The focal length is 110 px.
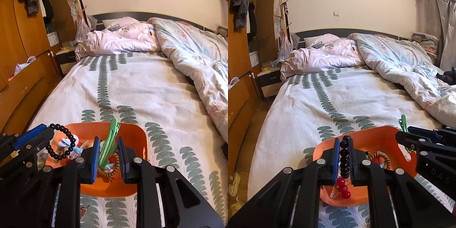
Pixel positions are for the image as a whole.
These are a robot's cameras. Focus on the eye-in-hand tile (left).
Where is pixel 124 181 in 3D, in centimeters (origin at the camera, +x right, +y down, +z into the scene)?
(0.8, 4.9, 6.8)

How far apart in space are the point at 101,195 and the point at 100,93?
0.366 metres

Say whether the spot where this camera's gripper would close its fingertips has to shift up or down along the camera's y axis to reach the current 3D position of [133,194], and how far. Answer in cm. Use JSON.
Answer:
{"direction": "down", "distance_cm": 8.6}

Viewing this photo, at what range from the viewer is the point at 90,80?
497mm

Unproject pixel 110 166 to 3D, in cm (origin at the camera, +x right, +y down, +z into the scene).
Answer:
(-0.5, 10.4, 19.5)

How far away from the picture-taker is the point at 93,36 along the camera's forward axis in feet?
2.283

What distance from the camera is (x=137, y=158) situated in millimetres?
81

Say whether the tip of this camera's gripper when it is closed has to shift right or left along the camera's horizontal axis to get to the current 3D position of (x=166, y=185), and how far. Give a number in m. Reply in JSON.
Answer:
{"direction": "right", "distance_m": 0.043}

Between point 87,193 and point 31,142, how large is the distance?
119 millimetres

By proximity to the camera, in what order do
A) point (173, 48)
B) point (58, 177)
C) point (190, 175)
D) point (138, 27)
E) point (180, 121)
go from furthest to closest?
point (138, 27), point (173, 48), point (180, 121), point (190, 175), point (58, 177)

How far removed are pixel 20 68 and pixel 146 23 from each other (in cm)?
128.6

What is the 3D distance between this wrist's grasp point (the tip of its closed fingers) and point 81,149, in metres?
0.138

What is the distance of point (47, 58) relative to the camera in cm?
114.9

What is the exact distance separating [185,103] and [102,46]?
26.66 inches

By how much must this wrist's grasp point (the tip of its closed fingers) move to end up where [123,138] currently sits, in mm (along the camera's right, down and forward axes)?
(30, 23, 128)

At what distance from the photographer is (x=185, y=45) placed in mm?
650

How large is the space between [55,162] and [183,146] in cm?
31.5

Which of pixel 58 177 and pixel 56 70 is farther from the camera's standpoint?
pixel 56 70

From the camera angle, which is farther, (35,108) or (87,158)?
(35,108)

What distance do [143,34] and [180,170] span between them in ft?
3.248

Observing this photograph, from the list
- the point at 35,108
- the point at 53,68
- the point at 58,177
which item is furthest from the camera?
the point at 53,68

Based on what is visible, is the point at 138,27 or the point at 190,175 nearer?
the point at 190,175

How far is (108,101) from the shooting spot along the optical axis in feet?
1.215

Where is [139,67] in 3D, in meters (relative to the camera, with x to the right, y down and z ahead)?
(0.148, -0.261, 0.559)

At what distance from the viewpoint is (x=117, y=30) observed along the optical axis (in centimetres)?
81.1

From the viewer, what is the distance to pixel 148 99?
0.364 m

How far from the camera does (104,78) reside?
0.510 m
